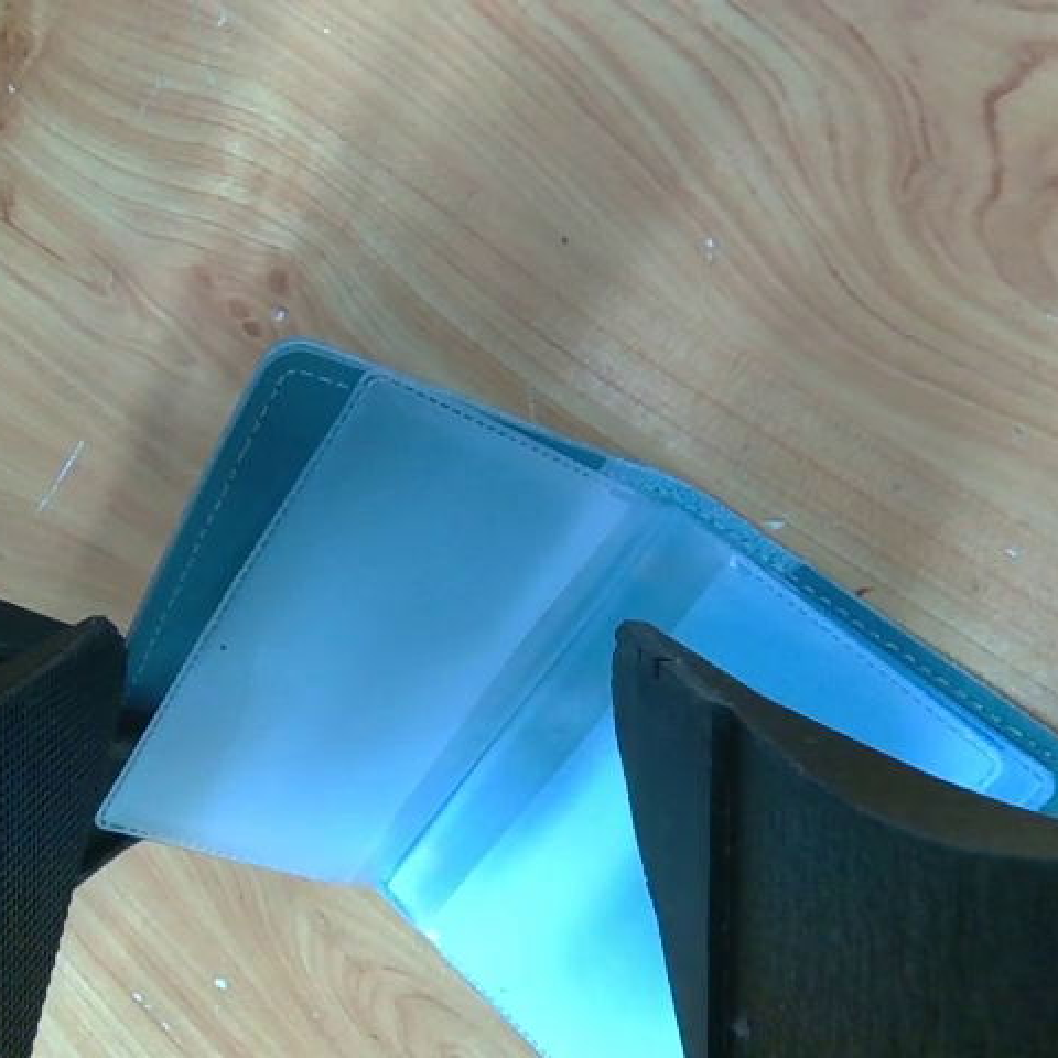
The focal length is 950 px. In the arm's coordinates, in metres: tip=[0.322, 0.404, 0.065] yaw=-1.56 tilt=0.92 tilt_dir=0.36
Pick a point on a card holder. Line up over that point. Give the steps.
Card holder: at (422, 552)
Where the gripper would land: (396, 638)
Offset right in the image ≈ 0.005 m
Offset up in the image ≈ 0.014 m
Image right, in the arm's axes = (cos(yaw), sin(yaw)) = (cos(-1.56), sin(-1.56)) = (0.011, -1.000)
Image up, in the arm's axes = (-sin(yaw), cos(yaw)) = (1.000, 0.011)
Move = offset right × image right + offset up × image up = 0.005 × (0.011, -1.000) + 0.014 × (1.000, 0.011) = (0.014, -0.005) m
Target = tip + move = (0.322, 0.404) + (0.014, -0.005) = (0.336, 0.399) m
Distance to move = √(0.014² + (-0.005)²) = 0.015 m
Lined up before the move (within 0.02 m)? 0.015 < 0.02, so yes
